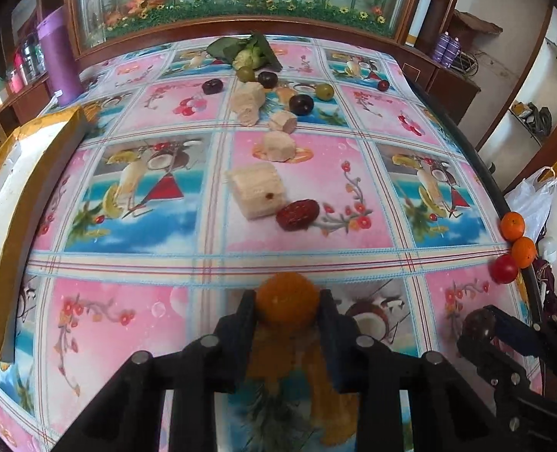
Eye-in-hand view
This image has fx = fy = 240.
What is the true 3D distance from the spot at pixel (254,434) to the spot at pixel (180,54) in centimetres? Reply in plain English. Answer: Straight-line distance, the spot at pixel (254,434) to the spot at pixel (180,54): 54 cm.
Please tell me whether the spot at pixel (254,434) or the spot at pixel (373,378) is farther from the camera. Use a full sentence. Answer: As for the spot at pixel (254,434) and the spot at pixel (373,378), the farther away is the spot at pixel (254,434).
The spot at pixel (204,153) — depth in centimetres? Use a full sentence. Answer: The range from the camera to the spot at pixel (204,153) is 19 cm.
